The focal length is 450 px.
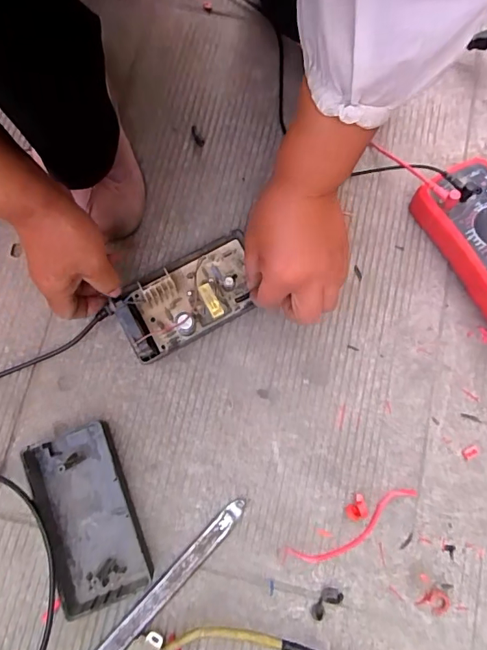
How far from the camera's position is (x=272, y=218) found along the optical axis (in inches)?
14.11

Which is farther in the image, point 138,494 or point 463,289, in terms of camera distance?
point 463,289

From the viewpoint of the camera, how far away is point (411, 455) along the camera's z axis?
1.503 feet

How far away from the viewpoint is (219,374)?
46.0 cm

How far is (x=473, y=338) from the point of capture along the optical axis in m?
0.478

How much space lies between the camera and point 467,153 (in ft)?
1.662

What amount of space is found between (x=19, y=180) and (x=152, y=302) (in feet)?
0.597

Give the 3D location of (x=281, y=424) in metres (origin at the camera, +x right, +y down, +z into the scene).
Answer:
(0.037, 0.098, 0.457)

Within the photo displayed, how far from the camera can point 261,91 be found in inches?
19.92

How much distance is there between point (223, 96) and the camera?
0.503 m

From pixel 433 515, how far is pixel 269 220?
0.324 meters

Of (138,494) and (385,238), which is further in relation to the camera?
(385,238)

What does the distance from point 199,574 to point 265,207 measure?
0.341m

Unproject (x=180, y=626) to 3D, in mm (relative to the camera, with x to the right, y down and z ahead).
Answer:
(-59, 273, 425)

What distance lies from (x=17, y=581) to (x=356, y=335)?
0.401 meters

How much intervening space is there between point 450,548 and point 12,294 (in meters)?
0.501

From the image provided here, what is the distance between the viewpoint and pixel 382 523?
0.449 metres

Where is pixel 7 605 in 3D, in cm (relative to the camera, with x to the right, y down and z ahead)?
(-21.8, 25.5, 41.8)

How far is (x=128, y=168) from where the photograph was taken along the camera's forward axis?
0.454 m

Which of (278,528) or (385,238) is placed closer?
(278,528)

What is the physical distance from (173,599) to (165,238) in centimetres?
35.0
